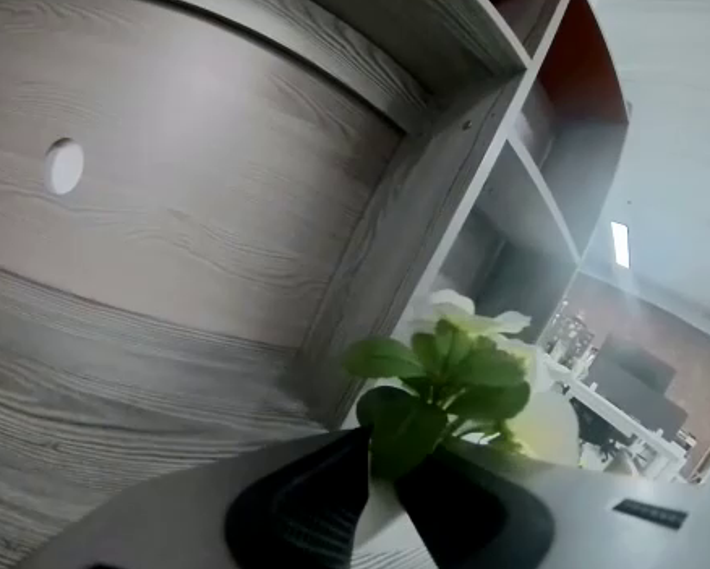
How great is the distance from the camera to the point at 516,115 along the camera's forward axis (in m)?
0.140

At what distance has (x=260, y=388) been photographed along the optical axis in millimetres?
200

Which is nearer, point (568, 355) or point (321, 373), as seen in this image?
point (321, 373)

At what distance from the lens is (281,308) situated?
0.264 metres

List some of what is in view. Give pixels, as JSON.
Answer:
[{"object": "leaves", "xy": [448, 375]}]

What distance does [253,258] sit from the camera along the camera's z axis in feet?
0.780

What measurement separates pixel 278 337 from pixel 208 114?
0.761 ft

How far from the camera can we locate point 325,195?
0.799 ft

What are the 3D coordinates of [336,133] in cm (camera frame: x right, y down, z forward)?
(-2.0, -14.8, 22.5)

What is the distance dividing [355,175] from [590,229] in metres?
0.329

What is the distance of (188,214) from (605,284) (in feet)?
14.726

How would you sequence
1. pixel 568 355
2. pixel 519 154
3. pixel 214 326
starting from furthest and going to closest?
pixel 568 355
pixel 214 326
pixel 519 154

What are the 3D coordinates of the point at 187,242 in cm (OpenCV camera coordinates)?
(-15.6, -4.2, 20.9)

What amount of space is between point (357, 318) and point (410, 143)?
181 mm

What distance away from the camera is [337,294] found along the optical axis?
0.251 metres

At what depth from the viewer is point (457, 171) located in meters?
0.162

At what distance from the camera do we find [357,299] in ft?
0.711

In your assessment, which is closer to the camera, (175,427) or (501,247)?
(175,427)
